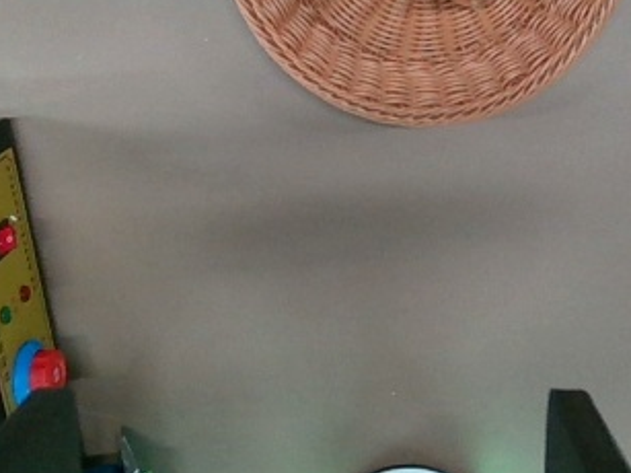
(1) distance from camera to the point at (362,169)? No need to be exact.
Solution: Roughly 66 cm.
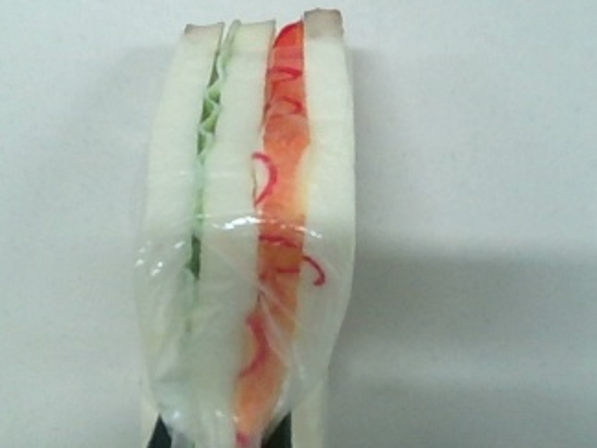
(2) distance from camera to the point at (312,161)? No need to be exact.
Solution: Roughly 15 cm.
